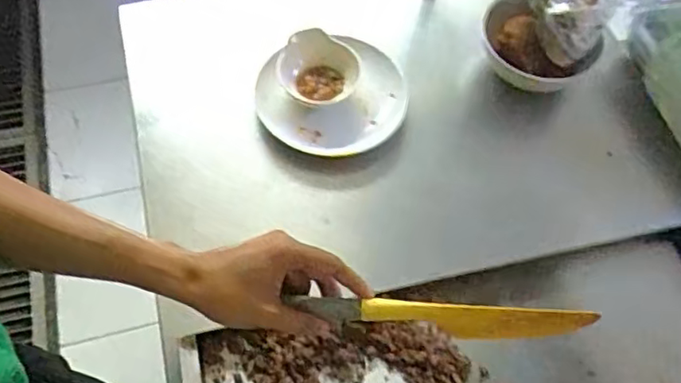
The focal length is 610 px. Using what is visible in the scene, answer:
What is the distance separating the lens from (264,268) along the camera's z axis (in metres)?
0.491

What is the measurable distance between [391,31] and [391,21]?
0.017 m

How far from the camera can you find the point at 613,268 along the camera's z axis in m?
0.719

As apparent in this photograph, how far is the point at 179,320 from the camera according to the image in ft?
2.059

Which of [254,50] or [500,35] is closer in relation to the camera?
[500,35]

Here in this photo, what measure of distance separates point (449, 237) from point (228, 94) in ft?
1.890

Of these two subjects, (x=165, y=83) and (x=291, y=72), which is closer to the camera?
(x=291, y=72)

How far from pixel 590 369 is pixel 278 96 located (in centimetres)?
49.1

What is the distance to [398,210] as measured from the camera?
2.583ft

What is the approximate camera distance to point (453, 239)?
2.627 feet

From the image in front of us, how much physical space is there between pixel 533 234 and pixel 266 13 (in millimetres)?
574

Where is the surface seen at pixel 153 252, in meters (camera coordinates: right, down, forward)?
(-0.144, 0.047, 0.475)

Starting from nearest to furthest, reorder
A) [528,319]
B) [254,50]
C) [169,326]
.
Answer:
1. [528,319]
2. [169,326]
3. [254,50]

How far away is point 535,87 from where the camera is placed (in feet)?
2.779

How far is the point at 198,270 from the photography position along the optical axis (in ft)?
1.589

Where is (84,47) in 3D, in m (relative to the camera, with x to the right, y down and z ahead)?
(-0.462, -0.261, 1.110)

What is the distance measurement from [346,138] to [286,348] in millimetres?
299

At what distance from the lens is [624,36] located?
0.919 metres

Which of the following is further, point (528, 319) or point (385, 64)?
point (385, 64)

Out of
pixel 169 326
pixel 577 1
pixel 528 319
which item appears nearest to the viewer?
pixel 528 319

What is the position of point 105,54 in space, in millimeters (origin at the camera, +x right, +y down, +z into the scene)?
(-404, -236, 1054)

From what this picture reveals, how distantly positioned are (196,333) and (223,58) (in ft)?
2.100

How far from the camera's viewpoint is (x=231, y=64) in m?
1.131
